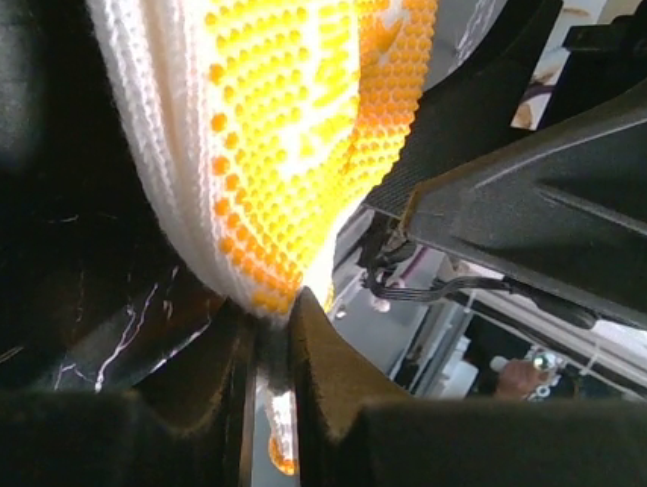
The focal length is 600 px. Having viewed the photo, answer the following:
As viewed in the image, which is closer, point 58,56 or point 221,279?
point 58,56

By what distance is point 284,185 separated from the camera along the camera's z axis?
0.118 meters

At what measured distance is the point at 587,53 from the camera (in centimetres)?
22.4

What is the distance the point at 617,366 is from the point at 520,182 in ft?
2.135

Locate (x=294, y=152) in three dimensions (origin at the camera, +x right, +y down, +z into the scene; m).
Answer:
(-0.006, -0.018, 0.119)

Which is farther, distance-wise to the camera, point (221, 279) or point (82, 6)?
point (221, 279)

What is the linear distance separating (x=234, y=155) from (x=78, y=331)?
0.057m

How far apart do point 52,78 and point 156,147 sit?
19 millimetres

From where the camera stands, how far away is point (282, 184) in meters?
0.117

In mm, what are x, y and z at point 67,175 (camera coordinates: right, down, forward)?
(-44, -12, 99)

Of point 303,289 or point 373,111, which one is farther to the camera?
point 373,111

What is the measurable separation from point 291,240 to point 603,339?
2.227 ft

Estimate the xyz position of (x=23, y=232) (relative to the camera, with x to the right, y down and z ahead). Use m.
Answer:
(-0.051, -0.002, 0.096)

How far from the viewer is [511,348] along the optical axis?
56.58 inches

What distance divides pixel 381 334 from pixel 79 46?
0.502 metres

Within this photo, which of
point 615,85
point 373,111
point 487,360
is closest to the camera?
point 373,111

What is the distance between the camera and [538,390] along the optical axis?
1.320 metres

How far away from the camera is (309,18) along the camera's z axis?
0.110 metres

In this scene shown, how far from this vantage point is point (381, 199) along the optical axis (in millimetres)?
211

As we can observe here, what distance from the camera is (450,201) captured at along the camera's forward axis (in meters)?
0.145

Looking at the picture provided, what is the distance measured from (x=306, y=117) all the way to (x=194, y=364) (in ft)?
0.180

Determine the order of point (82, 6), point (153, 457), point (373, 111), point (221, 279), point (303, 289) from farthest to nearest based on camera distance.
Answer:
1. point (373, 111)
2. point (303, 289)
3. point (221, 279)
4. point (82, 6)
5. point (153, 457)

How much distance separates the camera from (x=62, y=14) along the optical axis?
82 millimetres
